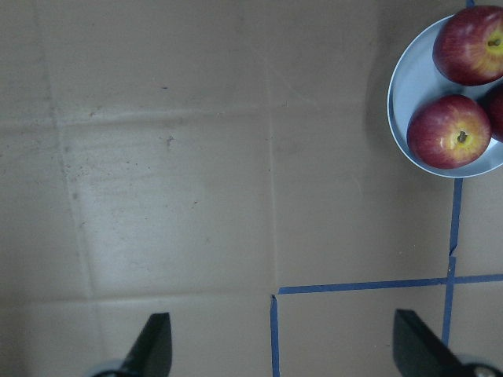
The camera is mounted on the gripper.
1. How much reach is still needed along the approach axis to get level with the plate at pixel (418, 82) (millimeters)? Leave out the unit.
277
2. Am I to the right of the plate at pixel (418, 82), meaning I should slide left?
No
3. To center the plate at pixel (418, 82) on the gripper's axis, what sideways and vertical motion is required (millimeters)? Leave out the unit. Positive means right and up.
176, 153
